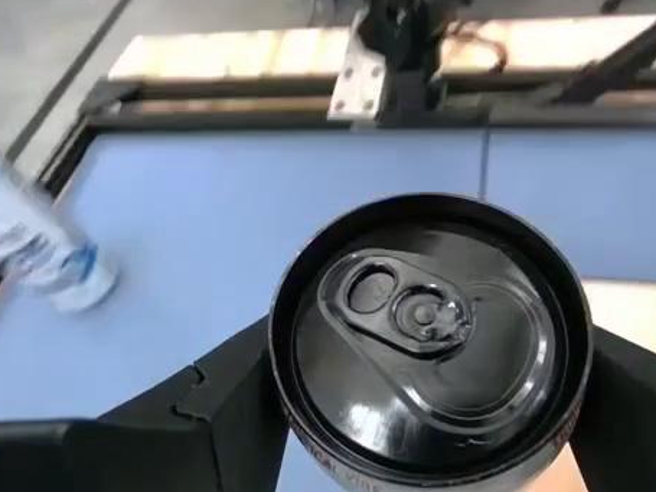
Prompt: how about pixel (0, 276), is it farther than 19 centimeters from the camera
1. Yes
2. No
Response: 1.

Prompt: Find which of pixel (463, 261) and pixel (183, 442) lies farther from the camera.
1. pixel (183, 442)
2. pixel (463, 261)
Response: 2.

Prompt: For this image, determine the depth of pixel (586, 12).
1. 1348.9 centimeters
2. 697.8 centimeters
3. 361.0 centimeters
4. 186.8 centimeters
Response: 4.

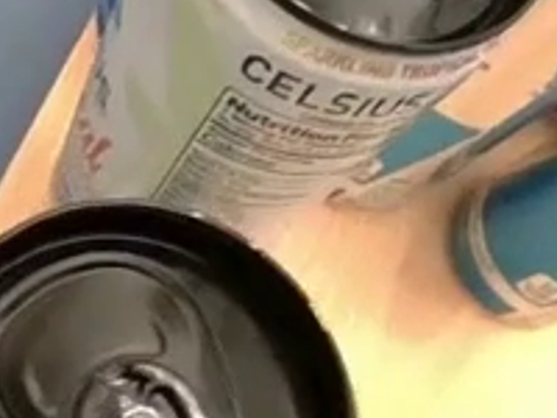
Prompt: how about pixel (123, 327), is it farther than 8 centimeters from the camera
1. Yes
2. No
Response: 1.

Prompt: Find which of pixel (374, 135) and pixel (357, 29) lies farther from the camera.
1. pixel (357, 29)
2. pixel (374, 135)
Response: 2.

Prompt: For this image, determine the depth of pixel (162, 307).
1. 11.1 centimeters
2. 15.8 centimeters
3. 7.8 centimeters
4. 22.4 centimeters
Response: 1.

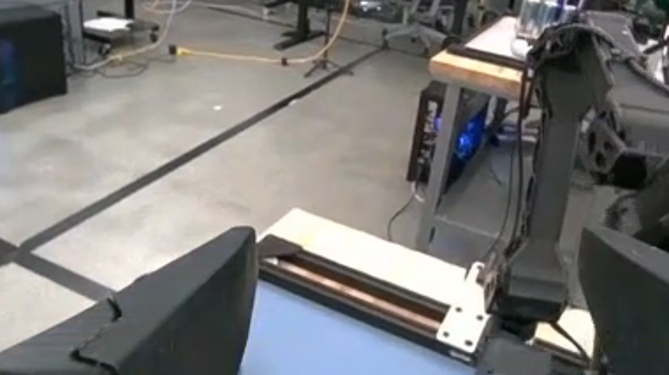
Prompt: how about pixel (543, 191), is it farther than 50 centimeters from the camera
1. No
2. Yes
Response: 2.

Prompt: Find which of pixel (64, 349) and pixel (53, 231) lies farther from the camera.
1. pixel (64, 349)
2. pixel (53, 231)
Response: 2.

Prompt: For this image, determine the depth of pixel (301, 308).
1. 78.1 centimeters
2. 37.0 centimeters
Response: 1.

